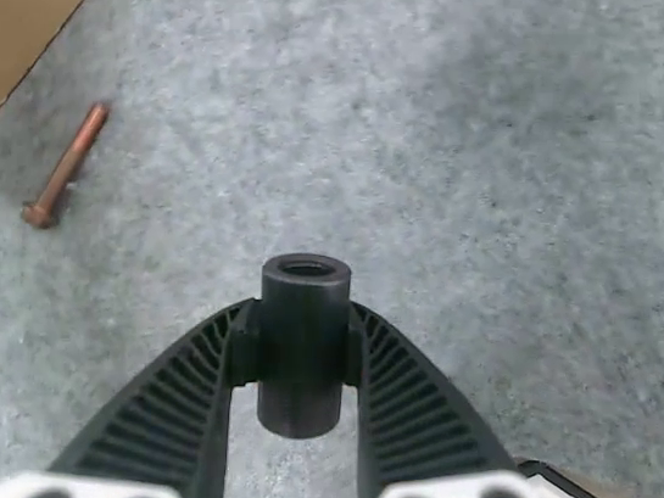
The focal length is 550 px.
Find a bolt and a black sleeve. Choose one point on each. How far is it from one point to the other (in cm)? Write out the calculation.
Bolt: pixel (63, 167), depth ≈ 30.0 cm
Black sleeve: pixel (303, 350), depth ≈ 11.9 cm
Gap across the image ≈ 15.2 cm
Depth gap = 30.0 - 11.9 = 18.1 cm
Distance = √(gap across the image² + depth gap²) = √(15.2² + 18.1²) = 23.6 cm
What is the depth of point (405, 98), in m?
0.27
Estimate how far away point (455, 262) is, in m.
0.26
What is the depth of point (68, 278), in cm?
30.6
